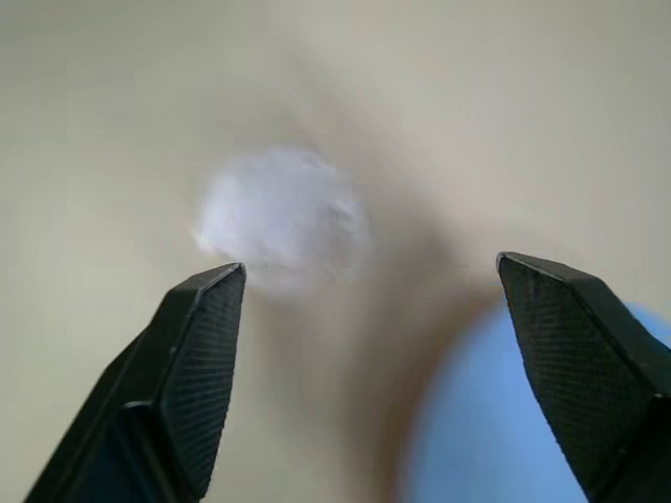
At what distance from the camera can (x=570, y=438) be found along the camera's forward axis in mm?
72

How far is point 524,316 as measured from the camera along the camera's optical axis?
9.0 cm

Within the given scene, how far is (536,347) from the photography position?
0.277 feet

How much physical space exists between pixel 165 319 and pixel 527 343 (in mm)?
73

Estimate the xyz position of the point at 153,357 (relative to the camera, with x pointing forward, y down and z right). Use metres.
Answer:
(0.062, 0.017, -0.027)

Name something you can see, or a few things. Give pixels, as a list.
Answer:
- crumpled tissue (281, 221)

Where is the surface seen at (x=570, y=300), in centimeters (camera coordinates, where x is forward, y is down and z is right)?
(7.2, 0.9, 4.2)

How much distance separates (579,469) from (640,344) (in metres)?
0.026

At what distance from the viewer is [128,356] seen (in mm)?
63

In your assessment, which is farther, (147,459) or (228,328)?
(228,328)

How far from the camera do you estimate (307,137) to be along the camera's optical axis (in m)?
0.190

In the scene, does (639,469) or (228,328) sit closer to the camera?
(639,469)

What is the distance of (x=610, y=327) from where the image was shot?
0.064 meters

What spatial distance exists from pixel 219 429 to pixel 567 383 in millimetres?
64

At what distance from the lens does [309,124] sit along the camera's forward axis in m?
0.193

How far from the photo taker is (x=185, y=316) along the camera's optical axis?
6.8 cm
